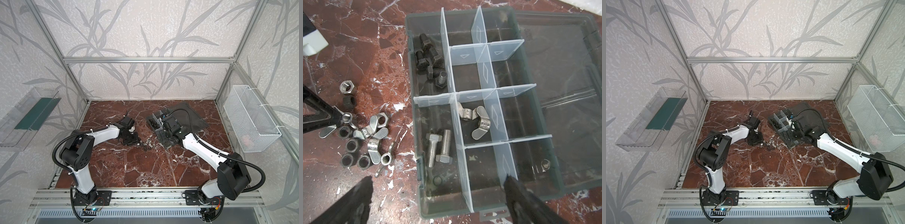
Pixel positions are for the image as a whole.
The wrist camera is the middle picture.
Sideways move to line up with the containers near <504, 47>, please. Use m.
Right by 0.120 m
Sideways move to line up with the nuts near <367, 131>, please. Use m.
Left by 0.112 m
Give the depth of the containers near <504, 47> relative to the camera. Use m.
0.229 m
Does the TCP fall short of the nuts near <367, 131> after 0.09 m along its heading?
Yep
